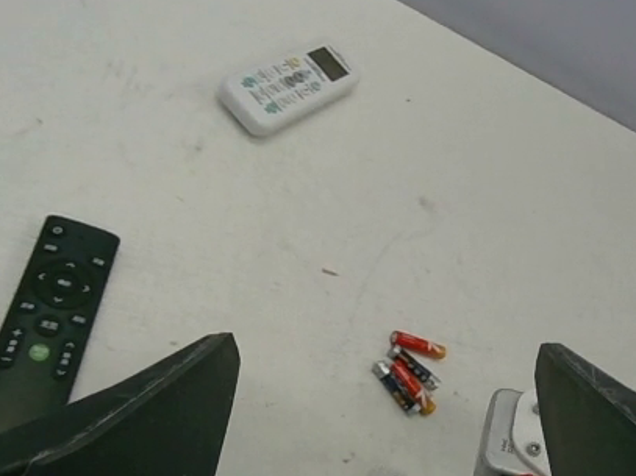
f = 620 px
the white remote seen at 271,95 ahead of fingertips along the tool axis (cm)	30.7
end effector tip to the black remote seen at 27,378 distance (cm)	22.6
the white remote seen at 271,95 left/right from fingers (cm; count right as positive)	-9.7
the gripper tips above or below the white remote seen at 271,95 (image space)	below
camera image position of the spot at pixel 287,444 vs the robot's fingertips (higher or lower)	lower
